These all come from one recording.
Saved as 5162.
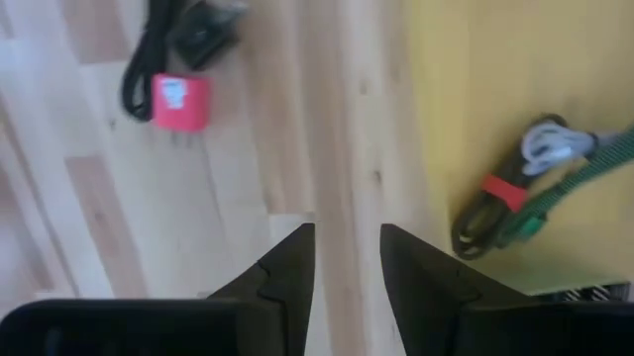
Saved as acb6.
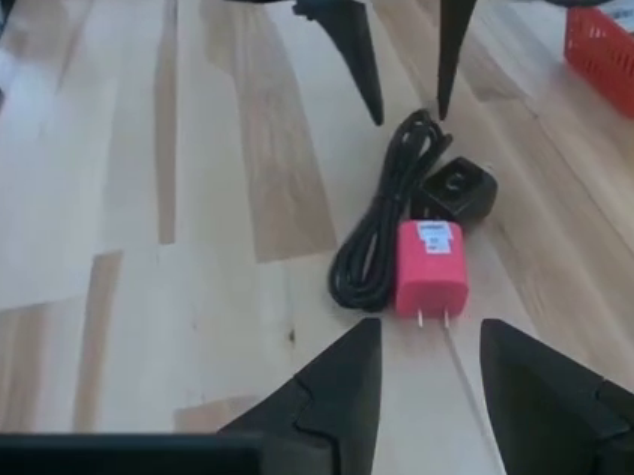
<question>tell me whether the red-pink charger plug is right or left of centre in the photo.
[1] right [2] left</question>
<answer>1</answer>
